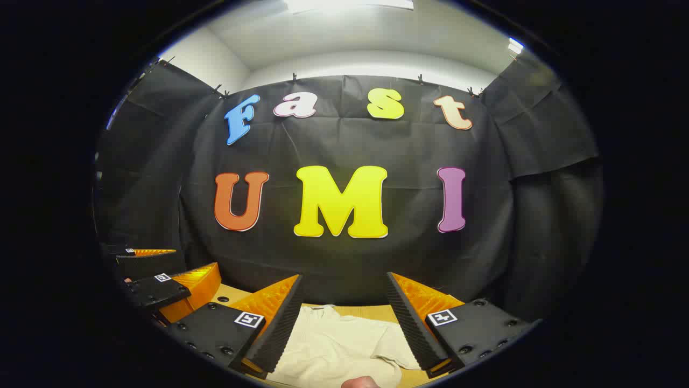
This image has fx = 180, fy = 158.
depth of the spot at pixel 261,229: 66.0 cm
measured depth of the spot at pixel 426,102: 74.6 cm
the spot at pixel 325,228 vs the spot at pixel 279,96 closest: The spot at pixel 325,228
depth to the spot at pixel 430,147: 69.1 cm
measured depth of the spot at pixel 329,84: 77.2 cm
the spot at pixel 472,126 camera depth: 69.7 cm
